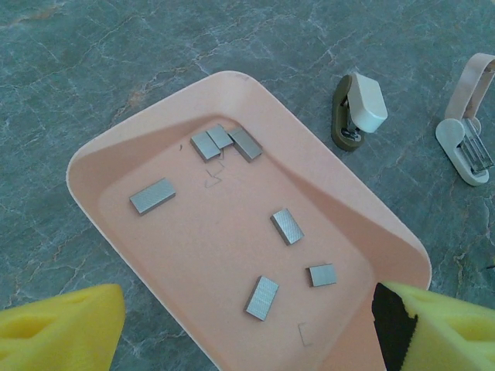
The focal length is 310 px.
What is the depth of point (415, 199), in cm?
25.5
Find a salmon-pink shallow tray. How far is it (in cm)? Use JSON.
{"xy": [199, 250], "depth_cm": 18.7}
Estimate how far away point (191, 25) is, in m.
0.267
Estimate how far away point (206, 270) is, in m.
0.184
